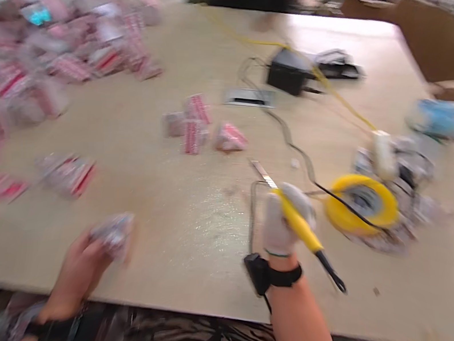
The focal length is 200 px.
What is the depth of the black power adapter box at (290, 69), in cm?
66.1
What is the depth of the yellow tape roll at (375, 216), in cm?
45.5
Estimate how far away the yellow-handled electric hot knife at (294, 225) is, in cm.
30.5
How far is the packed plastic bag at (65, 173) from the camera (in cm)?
48.0
